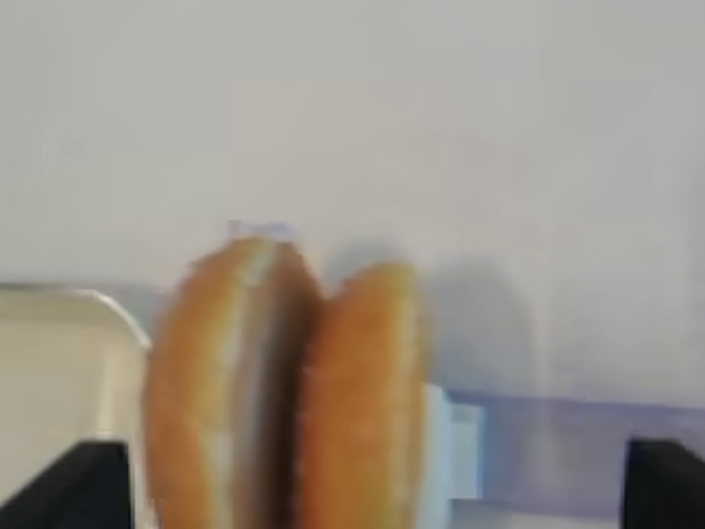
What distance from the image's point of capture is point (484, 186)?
1.046 feet

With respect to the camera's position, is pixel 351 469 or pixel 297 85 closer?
pixel 351 469

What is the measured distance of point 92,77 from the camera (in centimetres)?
34.6

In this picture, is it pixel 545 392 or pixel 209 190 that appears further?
pixel 209 190

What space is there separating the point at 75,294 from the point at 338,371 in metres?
0.124

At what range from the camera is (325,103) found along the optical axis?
1.083 ft

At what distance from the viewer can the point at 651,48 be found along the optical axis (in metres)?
0.313

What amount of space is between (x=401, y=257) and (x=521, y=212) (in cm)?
3.9

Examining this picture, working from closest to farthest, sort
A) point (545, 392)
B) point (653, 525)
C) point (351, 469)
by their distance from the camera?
point (653, 525)
point (351, 469)
point (545, 392)

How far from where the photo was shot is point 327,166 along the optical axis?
1.078 feet

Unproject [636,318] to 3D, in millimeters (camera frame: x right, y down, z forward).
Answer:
(83, 16, 308)

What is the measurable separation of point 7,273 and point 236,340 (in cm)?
15.0

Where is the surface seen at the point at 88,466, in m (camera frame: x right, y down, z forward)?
(-0.027, 0.021, 0.109)

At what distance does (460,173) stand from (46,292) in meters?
0.132

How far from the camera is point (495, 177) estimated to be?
12.54 inches

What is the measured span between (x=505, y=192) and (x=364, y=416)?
115mm

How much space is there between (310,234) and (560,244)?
7.6cm

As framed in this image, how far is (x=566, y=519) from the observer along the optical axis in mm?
308

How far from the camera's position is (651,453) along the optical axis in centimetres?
11.1

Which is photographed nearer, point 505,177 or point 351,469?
point 351,469

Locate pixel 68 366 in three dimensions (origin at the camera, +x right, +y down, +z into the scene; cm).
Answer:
(-9.0, 3.3, 33.9)

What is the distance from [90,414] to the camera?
1.105 feet

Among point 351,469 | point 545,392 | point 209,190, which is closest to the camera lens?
point 351,469
